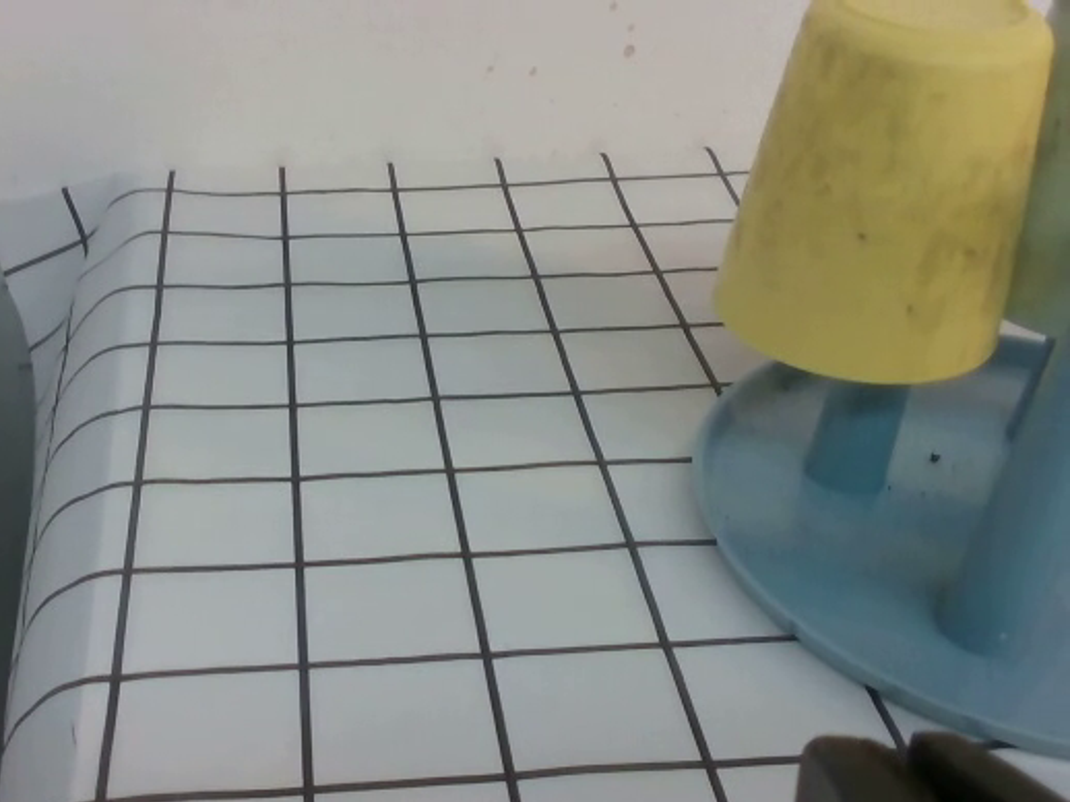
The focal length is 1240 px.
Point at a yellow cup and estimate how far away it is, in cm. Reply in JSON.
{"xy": [870, 253], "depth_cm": 31.7}
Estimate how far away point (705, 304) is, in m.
0.486
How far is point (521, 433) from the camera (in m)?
0.419
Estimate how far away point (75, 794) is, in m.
0.305
